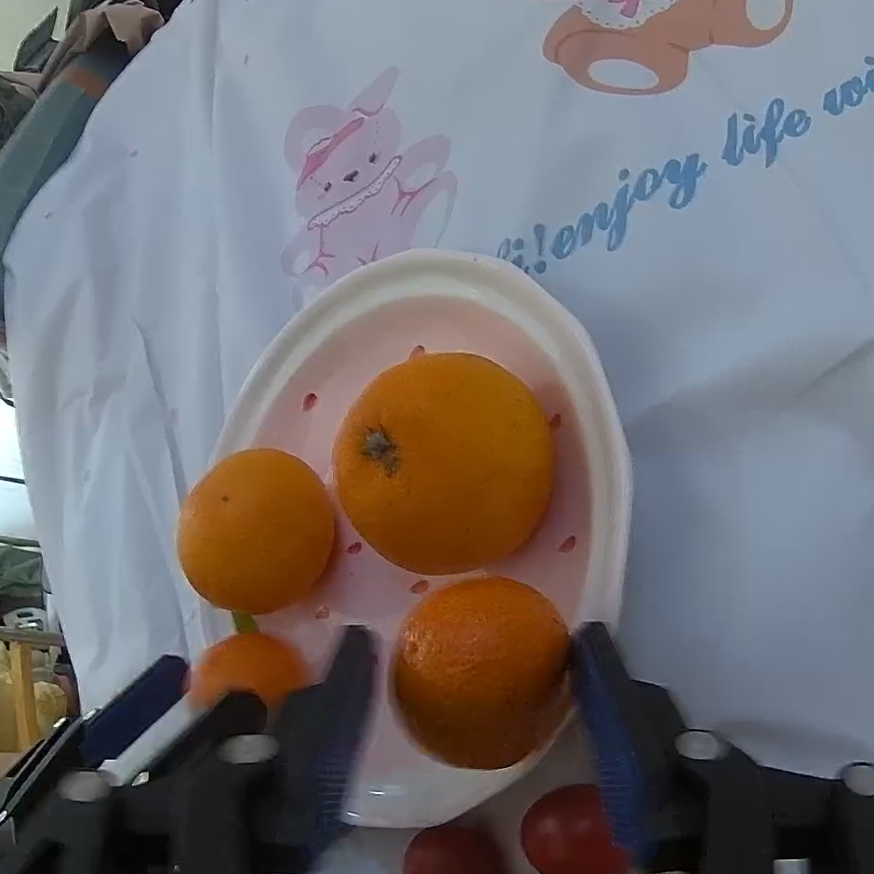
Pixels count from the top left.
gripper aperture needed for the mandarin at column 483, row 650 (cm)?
around 3.4 centimeters
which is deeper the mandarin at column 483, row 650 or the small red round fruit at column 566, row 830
the small red round fruit
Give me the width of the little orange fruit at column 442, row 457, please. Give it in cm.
around 6.0 centimeters
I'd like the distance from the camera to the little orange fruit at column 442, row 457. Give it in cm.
around 14.1 centimeters
